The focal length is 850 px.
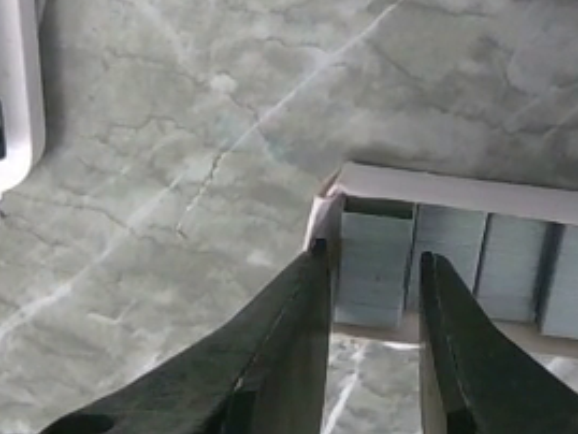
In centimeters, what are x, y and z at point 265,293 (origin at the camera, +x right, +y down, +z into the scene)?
(-0.3, 1.1, 12.2)

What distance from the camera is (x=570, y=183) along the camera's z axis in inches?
5.88

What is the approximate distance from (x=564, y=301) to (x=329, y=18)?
65 mm

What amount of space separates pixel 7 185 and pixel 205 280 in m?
0.042

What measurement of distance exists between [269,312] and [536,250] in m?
0.058

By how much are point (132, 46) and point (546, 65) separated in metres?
0.071

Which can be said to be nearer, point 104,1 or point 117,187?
point 104,1

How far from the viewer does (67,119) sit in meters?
0.158

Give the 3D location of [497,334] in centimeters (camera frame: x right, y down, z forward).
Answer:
(2.5, 1.4, 10.1)

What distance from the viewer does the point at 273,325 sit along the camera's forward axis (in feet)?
0.362

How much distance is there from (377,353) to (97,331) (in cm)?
5.9

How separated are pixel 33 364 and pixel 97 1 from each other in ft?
0.286

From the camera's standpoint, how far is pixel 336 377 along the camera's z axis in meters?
0.183

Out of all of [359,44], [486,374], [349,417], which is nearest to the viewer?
[486,374]

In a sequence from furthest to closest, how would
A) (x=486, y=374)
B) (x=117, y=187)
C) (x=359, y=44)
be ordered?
(x=117, y=187) → (x=359, y=44) → (x=486, y=374)

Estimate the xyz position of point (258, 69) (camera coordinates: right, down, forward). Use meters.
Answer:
(-0.005, -0.025, 0.147)

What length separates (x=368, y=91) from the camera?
14.5 centimetres

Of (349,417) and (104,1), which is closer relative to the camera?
(104,1)

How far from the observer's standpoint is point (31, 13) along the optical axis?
14.4 cm

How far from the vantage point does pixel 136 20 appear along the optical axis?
0.476 ft

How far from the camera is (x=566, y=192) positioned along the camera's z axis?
149 millimetres

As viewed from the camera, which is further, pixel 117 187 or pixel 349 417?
pixel 349 417

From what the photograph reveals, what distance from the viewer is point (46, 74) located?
0.504 ft
